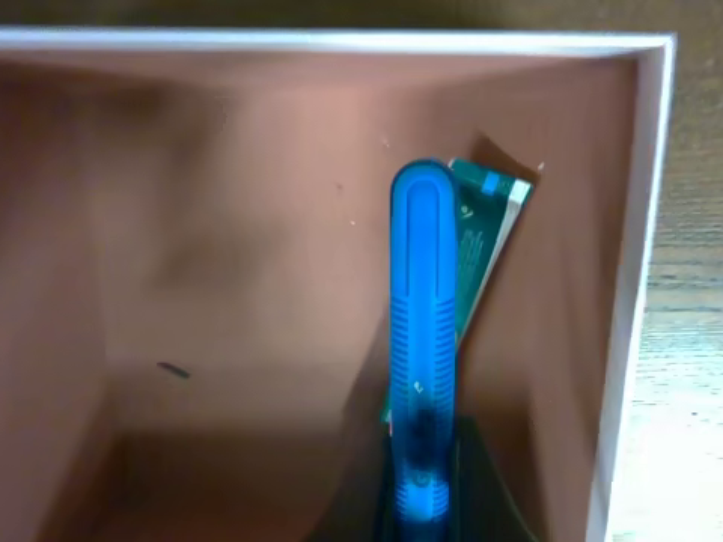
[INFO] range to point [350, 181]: 20.1 centimeters
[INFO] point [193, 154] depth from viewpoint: 20.7 centimeters
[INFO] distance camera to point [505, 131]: 18.9 centimeters
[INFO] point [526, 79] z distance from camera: 18.3 centimeters
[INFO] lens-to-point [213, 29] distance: 19.5 centimeters
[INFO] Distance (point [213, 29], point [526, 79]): 12.3 centimeters
